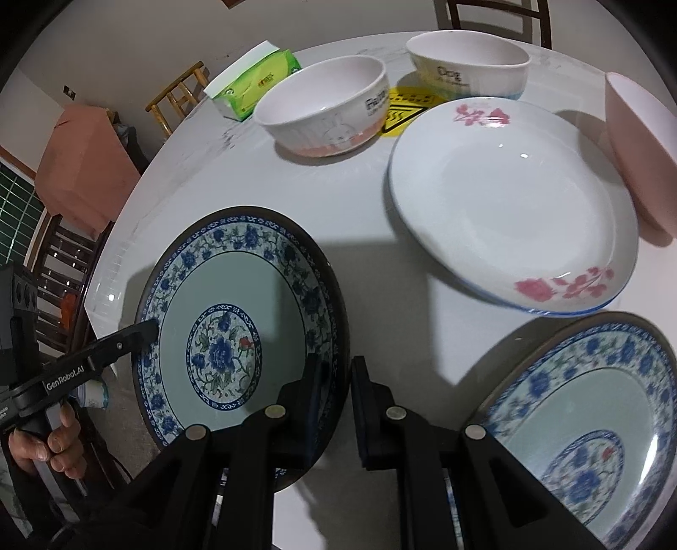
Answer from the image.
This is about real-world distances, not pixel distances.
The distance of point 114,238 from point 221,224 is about 0.455 m.
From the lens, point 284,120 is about 0.198 m away.
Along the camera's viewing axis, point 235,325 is 0.159 m out.
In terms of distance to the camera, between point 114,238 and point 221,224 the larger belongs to point 114,238.
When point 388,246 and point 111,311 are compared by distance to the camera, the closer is point 388,246.
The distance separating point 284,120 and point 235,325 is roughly 0.185 m.
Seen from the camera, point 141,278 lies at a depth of 0.272 m.
